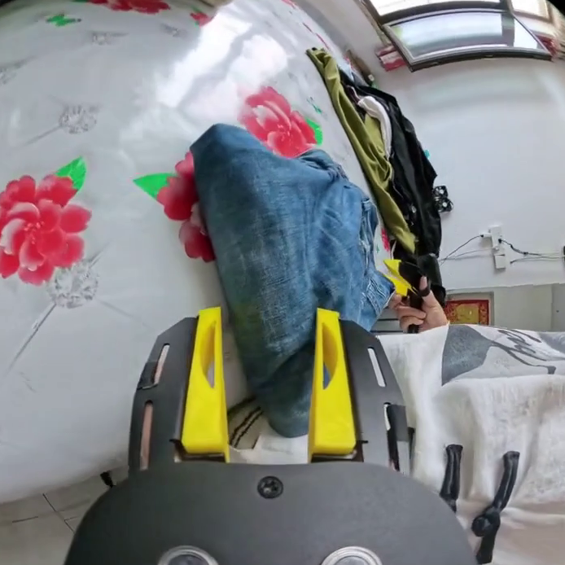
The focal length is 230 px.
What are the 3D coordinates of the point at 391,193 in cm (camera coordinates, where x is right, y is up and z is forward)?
(33.2, 27.8, 63.1)

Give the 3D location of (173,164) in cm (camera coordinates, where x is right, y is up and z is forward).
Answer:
(-9.4, 10.6, 17.3)

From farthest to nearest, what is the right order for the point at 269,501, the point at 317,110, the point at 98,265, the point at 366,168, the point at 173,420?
the point at 366,168 → the point at 317,110 → the point at 98,265 → the point at 173,420 → the point at 269,501

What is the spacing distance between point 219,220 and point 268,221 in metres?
0.039

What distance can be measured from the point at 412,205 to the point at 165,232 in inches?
29.71

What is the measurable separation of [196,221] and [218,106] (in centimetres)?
16.0

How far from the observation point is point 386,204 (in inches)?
22.76

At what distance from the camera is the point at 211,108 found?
21.1 cm

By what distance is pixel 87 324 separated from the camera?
10.8 centimetres

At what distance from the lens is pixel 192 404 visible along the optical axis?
6.6 centimetres

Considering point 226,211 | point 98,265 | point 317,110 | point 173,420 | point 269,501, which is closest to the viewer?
point 269,501

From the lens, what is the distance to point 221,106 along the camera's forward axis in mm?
222

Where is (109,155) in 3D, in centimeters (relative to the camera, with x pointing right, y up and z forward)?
(-13.0, 10.2, 13.1)

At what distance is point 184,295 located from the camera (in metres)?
0.165

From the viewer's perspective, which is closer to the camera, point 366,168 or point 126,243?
point 126,243

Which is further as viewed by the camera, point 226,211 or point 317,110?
point 317,110

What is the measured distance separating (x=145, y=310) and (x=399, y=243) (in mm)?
677

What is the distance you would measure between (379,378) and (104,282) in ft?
0.538

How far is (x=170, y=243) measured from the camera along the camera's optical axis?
16.4cm

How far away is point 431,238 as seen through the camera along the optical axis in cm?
71.9

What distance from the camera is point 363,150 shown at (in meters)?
0.536

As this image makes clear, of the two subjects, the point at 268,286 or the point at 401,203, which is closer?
the point at 268,286
